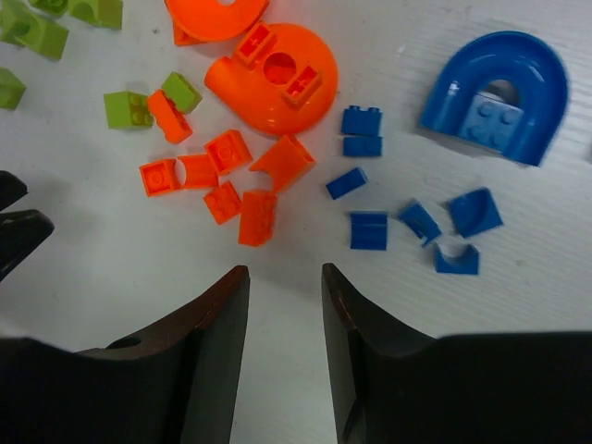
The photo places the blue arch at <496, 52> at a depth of 13 cm.
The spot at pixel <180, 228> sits 19 cm from the camera.
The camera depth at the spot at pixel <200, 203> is 18 cm.
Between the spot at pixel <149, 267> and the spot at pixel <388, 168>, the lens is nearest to the spot at pixel <388, 168>.
